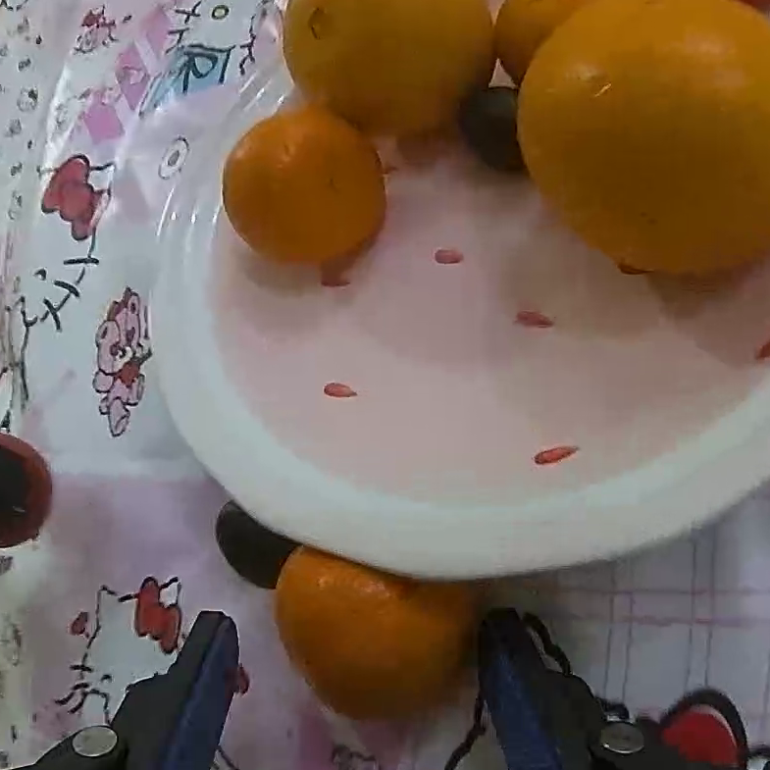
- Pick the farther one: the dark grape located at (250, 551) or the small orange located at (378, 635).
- The dark grape.
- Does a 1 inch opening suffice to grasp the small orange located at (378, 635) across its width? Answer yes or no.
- No.
